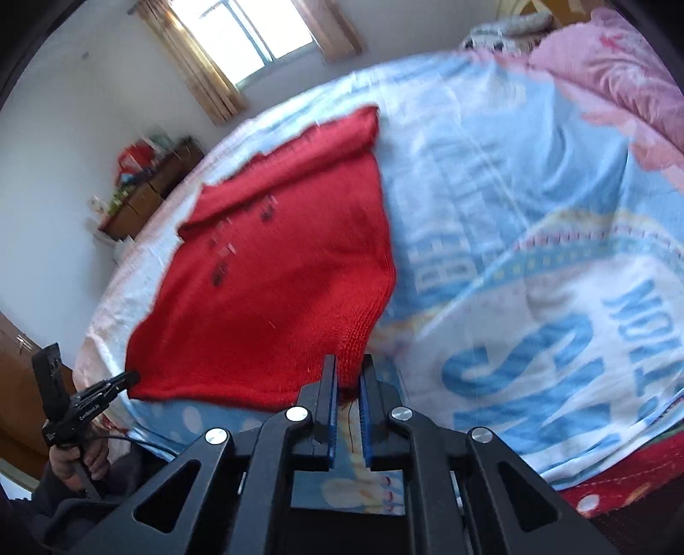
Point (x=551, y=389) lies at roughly 10 cm from the camera.
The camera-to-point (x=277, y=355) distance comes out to 19 cm.
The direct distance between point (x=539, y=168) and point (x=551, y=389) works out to 19 cm.
